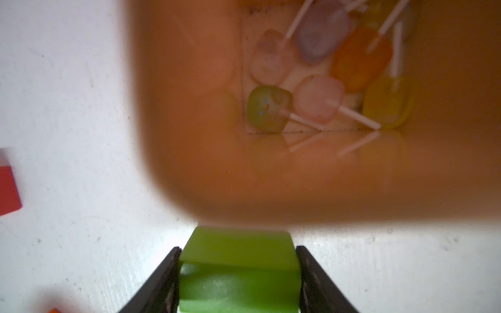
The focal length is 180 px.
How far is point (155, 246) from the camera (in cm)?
12.0
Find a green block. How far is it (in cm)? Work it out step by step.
Pixel: (240, 269)
Edges: (180, 269), (300, 269)
Span in the image = 300 - 180 = 120 px
Actual span ~ 5.3 cm
Depth = focal length * actual span / span in the image = 180 * 5.3 / 120 = 8.0 cm
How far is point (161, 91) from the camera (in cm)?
10.4
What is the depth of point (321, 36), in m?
0.079
